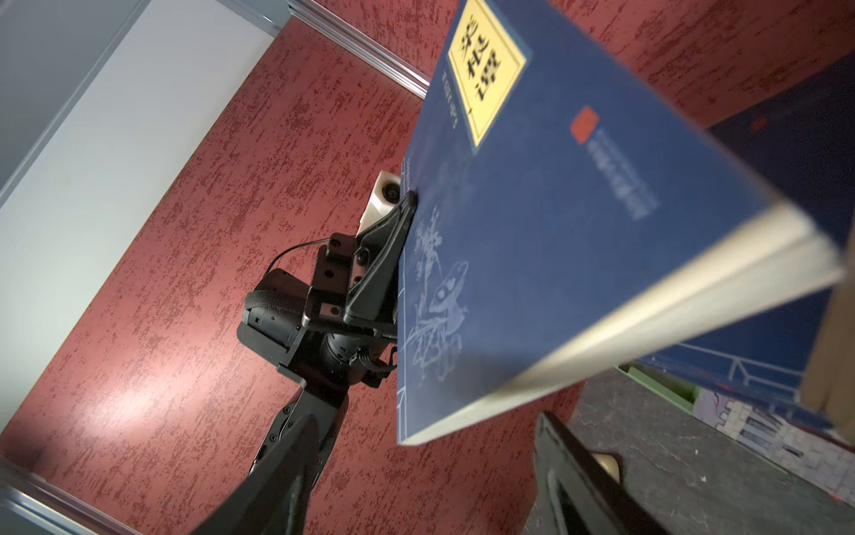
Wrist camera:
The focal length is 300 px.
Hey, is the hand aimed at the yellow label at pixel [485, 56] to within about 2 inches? no
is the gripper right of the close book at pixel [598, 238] no
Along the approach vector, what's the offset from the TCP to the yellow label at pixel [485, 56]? roughly 3.1 inches
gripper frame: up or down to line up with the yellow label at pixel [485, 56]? up
